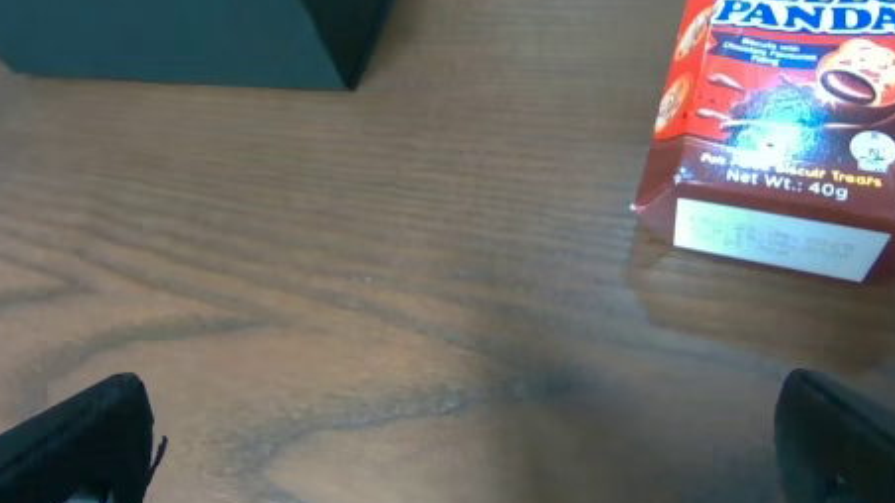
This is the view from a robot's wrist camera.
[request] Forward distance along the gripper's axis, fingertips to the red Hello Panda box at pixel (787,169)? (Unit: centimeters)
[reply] 8.9
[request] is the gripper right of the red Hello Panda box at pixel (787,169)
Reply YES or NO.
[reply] NO
